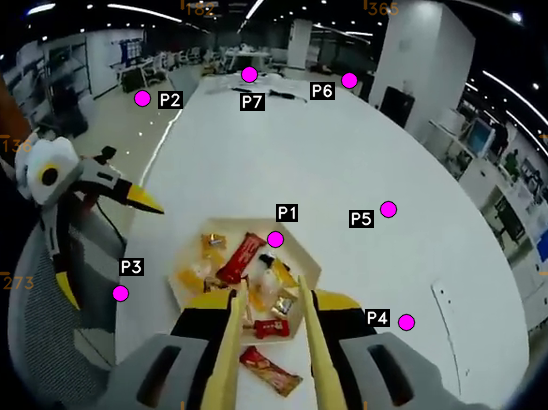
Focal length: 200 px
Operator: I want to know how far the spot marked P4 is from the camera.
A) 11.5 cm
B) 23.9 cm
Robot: B) 23.9 cm
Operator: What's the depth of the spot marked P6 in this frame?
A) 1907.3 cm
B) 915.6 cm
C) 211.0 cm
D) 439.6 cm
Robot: D) 439.6 cm
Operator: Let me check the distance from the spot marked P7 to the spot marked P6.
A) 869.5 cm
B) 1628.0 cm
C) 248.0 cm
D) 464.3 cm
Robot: D) 464.3 cm
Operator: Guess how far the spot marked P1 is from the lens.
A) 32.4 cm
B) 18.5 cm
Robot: A) 32.4 cm
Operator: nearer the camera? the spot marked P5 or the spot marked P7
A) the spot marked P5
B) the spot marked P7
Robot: A) the spot marked P5
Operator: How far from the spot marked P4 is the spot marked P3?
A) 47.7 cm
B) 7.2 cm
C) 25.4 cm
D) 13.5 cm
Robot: A) 47.7 cm
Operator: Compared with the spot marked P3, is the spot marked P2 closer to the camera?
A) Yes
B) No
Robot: B) No
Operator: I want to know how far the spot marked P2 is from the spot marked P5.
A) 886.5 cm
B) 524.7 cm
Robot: B) 524.7 cm
